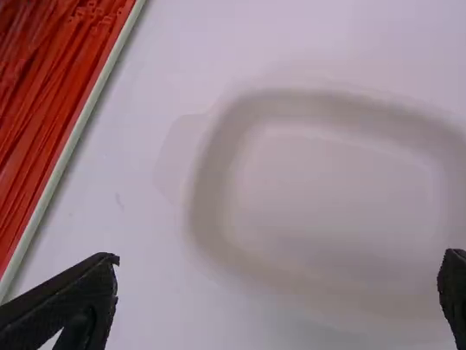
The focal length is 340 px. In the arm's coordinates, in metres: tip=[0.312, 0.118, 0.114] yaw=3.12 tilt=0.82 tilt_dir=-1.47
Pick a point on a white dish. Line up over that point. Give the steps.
White dish: pixel (337, 194)
Where the gripper would land: (307, 272)
Gap right in the image ~ 0.023 m
Gap up in the image ~ 0.054 m
Image right, in the arm's axes = (cos(yaw), sin(yaw)) = (cos(3.12), sin(3.12)) = (-1.000, 0.022)
Image up, in the arm's axes = (-sin(yaw), cos(yaw)) = (-0.022, -1.000)
Move = gap right * image right + gap up * image up = 0.023 * (-1.000, 0.022) + 0.054 * (-0.022, -1.000) = (-0.024, -0.053) m
Goal = tip + move = (0.312, 0.118) + (-0.024, -0.053) = (0.288, 0.065) m
Distance to move = sqrt((-0.024)**2 + (-0.053)**2) = 0.058 m
Lined up to begin with (within 0.02 m)? 0.058 >= 0.02, so no
